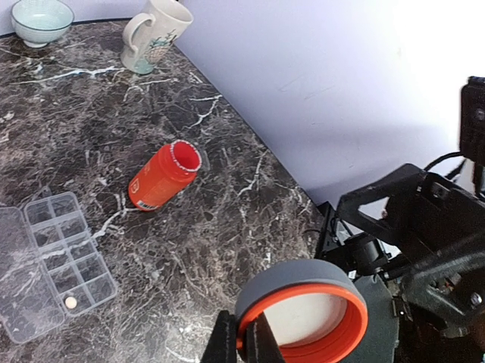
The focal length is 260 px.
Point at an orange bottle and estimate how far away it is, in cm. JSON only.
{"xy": [172, 168], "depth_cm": 27.0}
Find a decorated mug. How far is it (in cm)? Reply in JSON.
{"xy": [154, 29], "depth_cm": 36.7}
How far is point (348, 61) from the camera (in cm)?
51.5
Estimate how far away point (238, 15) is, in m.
0.561
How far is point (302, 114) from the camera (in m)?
0.625
